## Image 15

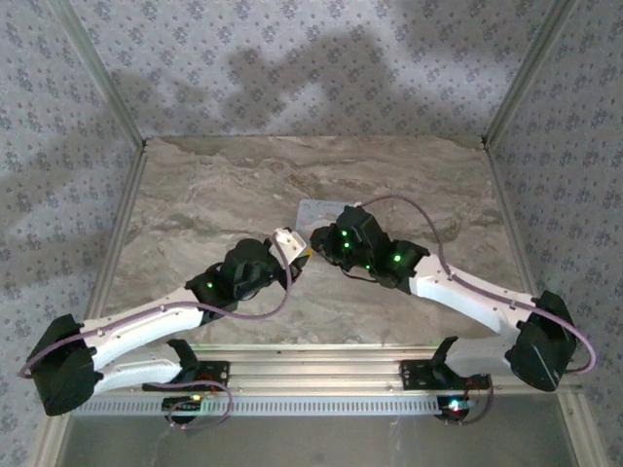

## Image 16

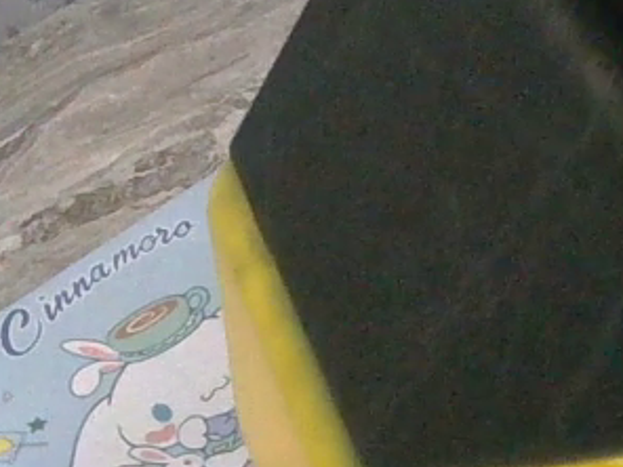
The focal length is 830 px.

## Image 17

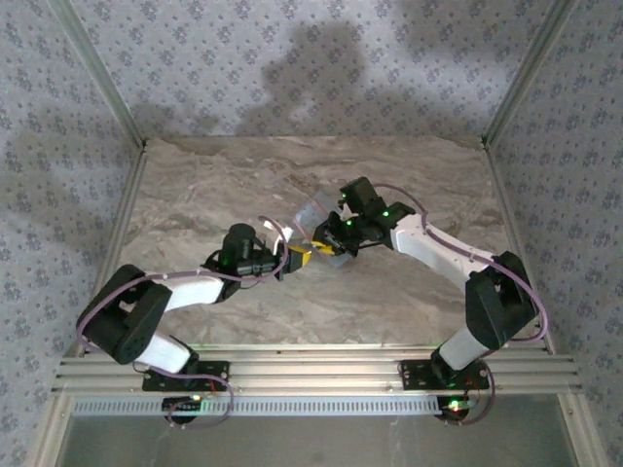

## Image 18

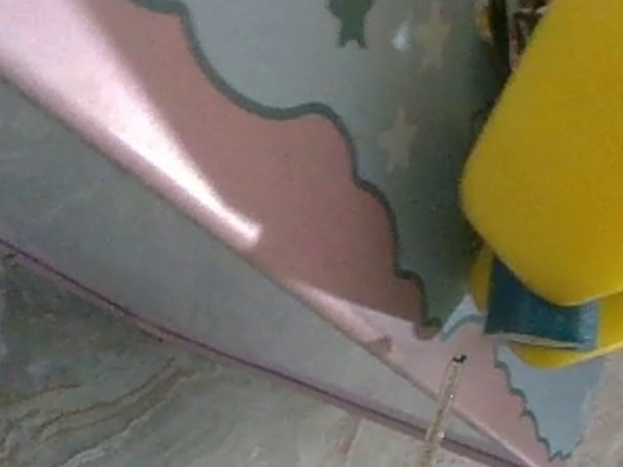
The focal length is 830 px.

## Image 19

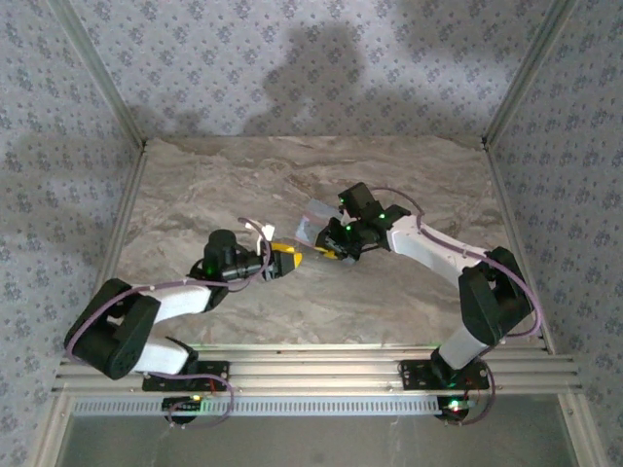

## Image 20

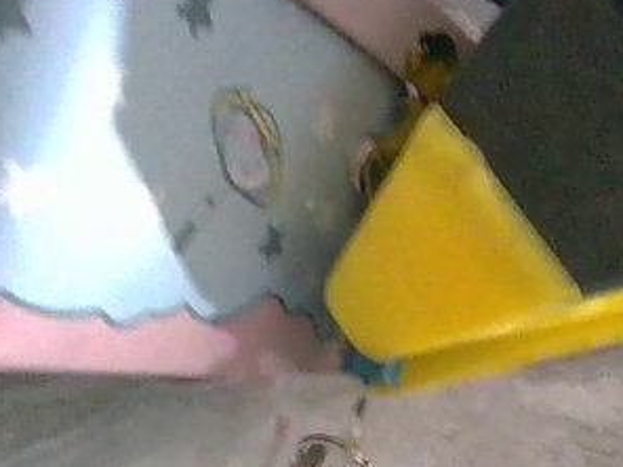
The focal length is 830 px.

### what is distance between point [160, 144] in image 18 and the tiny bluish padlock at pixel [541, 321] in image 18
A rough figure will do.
Just about 4 centimetres.

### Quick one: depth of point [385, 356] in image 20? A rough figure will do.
Roughly 13 centimetres from the viewpoint.

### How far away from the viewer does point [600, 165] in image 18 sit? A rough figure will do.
Looks like 7 centimetres.

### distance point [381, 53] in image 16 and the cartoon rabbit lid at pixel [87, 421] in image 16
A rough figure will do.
Around 22 centimetres.

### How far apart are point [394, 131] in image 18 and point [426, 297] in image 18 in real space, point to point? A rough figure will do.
That's roughly 2 centimetres.

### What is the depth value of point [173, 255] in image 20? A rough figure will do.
Estimated at 12 centimetres.

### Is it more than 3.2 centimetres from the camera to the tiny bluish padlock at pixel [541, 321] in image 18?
yes

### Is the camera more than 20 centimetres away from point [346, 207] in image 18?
no

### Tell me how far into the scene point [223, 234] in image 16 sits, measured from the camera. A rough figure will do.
I'd estimate 8 centimetres.

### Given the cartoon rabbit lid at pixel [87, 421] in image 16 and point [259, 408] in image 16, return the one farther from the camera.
The cartoon rabbit lid at pixel [87, 421] in image 16 is further.

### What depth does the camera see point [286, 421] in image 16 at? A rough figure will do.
About 8 centimetres from the camera.

